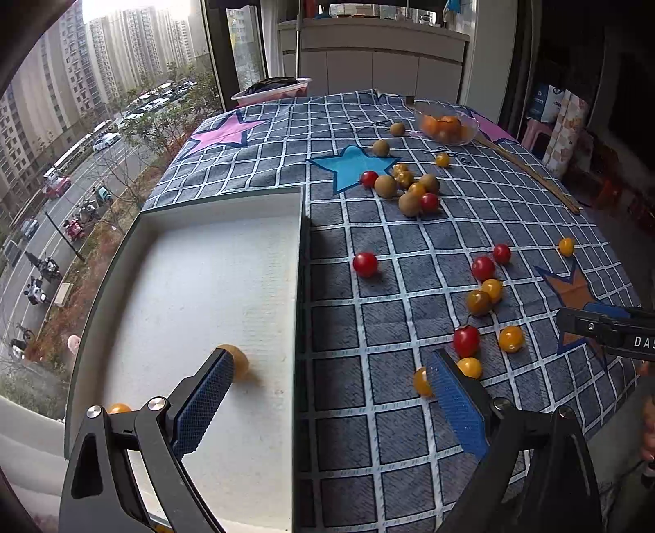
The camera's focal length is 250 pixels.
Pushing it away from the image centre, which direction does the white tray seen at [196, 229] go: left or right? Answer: left
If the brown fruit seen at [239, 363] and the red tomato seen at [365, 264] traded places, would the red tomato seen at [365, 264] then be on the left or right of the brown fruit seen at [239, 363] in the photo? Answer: left
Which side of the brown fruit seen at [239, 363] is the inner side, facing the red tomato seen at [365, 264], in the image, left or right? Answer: right
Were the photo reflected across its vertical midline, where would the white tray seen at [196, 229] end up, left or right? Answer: right
